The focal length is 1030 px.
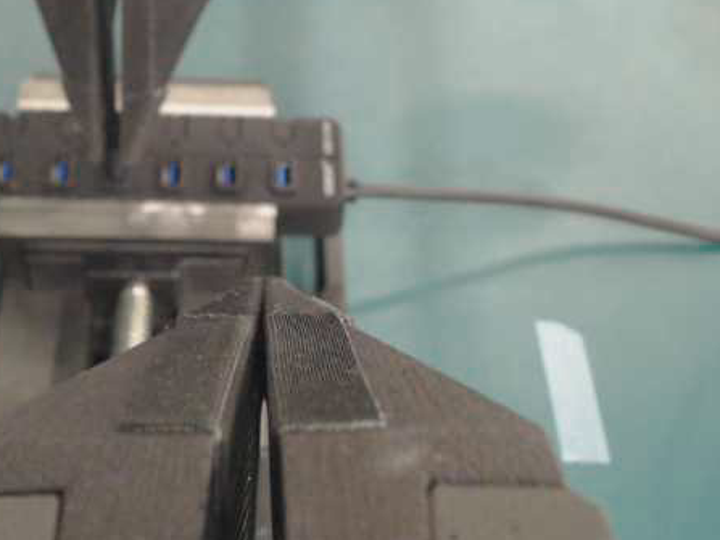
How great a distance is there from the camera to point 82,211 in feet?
1.188

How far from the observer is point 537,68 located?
511mm

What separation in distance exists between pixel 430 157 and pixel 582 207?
7.0 cm

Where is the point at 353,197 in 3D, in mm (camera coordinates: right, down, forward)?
(-3, -30, 424)

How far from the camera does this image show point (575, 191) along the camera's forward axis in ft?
1.525

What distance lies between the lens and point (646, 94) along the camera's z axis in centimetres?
50.9

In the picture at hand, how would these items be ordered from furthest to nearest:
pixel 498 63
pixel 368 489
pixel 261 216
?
1. pixel 498 63
2. pixel 261 216
3. pixel 368 489

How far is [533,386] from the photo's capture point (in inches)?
15.79

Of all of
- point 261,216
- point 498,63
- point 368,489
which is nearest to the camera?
point 368,489

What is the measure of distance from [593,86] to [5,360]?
0.308 metres

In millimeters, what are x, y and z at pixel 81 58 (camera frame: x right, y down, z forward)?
(-87, -66, 315)

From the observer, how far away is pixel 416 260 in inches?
16.96

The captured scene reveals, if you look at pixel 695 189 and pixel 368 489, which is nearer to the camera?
pixel 368 489

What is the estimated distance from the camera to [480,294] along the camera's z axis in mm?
425

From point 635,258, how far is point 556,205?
4.0cm

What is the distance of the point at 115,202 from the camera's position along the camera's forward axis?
36.7 centimetres

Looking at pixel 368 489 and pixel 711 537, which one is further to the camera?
pixel 711 537

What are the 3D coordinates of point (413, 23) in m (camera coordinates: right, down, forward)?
(0.027, -0.125, 0.521)

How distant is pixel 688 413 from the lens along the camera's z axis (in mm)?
403

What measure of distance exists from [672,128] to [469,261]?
0.136 metres

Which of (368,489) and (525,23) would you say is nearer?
(368,489)

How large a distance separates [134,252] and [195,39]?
0.172 meters

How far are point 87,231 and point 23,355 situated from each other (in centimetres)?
5.0
